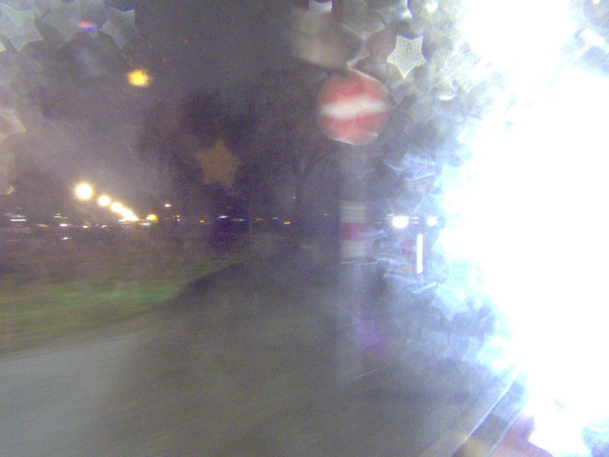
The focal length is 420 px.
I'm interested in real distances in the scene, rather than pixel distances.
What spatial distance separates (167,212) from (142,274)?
64.5 feet

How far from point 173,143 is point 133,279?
72.0ft

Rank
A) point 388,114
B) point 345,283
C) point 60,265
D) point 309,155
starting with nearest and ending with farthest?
point 388,114
point 345,283
point 60,265
point 309,155

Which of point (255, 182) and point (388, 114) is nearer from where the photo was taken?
point (388, 114)

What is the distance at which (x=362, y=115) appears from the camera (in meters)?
3.74

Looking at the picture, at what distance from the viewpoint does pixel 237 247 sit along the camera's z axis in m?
21.2

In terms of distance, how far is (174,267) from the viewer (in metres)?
11.8

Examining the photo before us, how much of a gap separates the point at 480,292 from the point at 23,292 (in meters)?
8.96

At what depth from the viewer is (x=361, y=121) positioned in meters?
3.76

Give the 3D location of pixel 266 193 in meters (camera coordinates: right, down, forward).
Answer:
(-2.20, -1.92, 23.93)

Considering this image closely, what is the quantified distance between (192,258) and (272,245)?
8.45 metres

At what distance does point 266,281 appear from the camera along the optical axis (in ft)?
33.7

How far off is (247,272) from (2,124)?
6.75m

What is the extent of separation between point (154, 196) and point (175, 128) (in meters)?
5.10

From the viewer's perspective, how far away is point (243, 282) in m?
9.84

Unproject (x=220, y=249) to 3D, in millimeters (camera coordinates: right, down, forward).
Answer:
(-3997, 981, 19771)

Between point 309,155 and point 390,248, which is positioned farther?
point 309,155

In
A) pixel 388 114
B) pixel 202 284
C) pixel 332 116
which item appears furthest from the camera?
pixel 202 284

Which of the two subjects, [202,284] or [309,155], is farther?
[309,155]

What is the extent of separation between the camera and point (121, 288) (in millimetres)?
8242

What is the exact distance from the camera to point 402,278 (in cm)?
1114

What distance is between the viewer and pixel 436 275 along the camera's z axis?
11.9 m

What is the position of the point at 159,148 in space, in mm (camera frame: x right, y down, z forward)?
(-9194, -4850, 25633)
